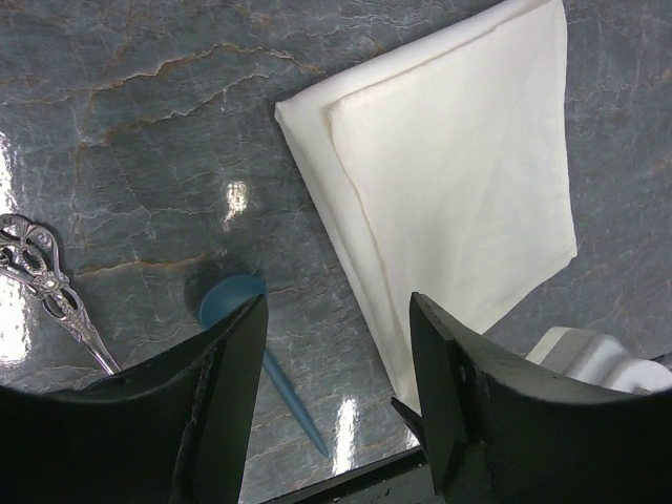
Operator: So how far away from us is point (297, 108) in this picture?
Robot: That's 0.224 m.
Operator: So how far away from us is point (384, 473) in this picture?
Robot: That's 0.357 m.
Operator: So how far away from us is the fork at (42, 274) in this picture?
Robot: That's 0.189 m.
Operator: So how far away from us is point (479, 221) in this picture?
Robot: That's 0.335 m.
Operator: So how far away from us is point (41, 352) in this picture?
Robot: That's 0.199 m.
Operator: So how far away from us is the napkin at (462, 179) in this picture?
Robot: That's 0.311 m.
